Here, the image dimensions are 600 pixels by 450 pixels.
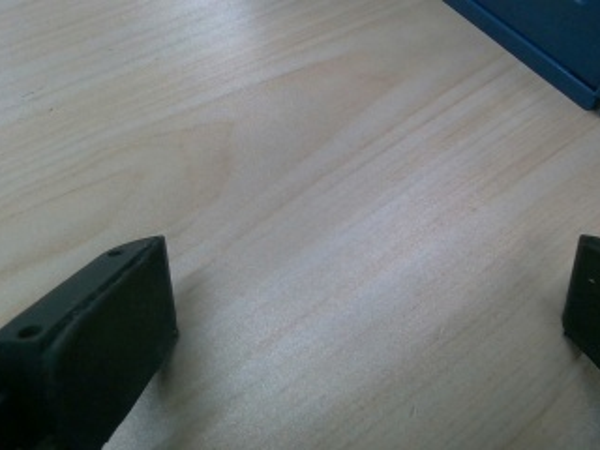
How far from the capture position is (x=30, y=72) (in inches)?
5.62

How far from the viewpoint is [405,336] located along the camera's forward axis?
9.5 centimetres

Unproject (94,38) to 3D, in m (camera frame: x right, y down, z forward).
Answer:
(-0.073, -0.066, 0.149)

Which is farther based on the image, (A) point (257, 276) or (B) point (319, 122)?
(B) point (319, 122)

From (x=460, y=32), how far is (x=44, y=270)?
148mm

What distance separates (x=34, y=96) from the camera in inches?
5.42

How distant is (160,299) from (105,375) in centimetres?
1.9

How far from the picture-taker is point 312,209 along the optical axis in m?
0.112

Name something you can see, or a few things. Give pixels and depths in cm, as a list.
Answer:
- rack (587, 45): 11.0 cm

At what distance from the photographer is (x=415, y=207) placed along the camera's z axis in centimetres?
11.0

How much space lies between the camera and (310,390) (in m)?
0.091

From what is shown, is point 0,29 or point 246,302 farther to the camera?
point 0,29

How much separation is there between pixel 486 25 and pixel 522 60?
1.8 cm

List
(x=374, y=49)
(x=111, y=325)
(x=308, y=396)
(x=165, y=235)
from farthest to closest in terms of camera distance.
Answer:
(x=374, y=49)
(x=165, y=235)
(x=308, y=396)
(x=111, y=325)

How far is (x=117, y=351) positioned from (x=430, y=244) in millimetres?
75

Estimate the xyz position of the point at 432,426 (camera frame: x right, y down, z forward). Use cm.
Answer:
(2.9, 4.4, 8.6)

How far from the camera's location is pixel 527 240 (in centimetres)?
10.3

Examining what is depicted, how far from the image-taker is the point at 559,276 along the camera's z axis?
0.322 ft
